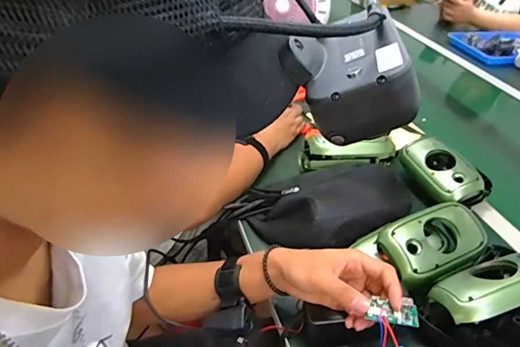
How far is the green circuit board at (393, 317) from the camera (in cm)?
44.4
